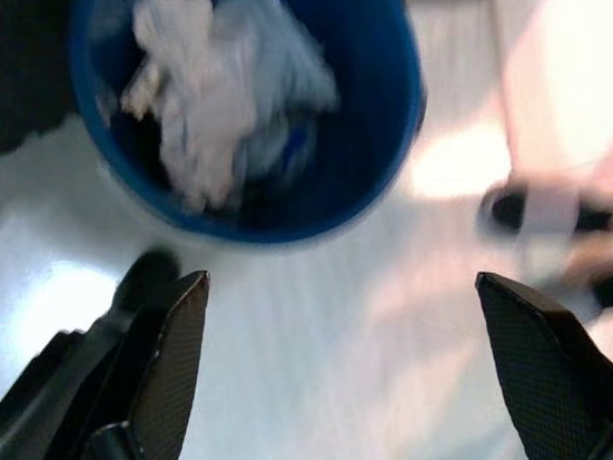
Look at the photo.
From the camera's point of view, is the point at [377, 348] more than 110 cm away? Return JSON.
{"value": false}
How far is the point at [215, 156] from where the picture was taken? Answer in centimeters. Return JSON.
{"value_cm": 49.2}
What's the depth of the point at [292, 93] in this frame? Answer in centimeters. Return JSON.
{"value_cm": 53.1}
Tell me how far into the scene the point at [550, 385] sits, measured from the camera. Answer in centimeters. Return JSON.
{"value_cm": 8.2}
